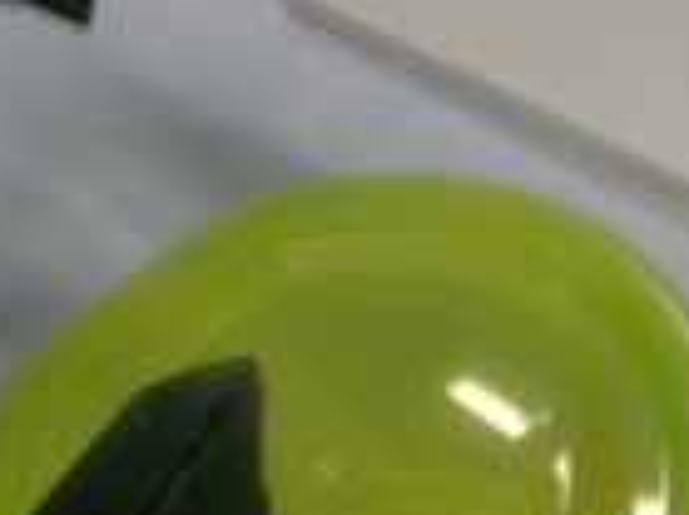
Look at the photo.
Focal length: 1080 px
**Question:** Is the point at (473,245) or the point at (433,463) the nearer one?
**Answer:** The point at (433,463), by the look of it.

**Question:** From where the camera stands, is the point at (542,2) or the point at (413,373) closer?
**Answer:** The point at (413,373).

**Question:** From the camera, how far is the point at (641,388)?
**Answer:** It's 135 mm away.

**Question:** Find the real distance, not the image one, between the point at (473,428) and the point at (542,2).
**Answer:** Roughly 174 mm.

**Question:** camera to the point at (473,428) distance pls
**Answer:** It's 144 mm away.

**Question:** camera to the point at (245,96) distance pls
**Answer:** Estimated at 317 mm.

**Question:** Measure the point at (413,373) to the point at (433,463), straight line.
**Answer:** It's about 17 mm.

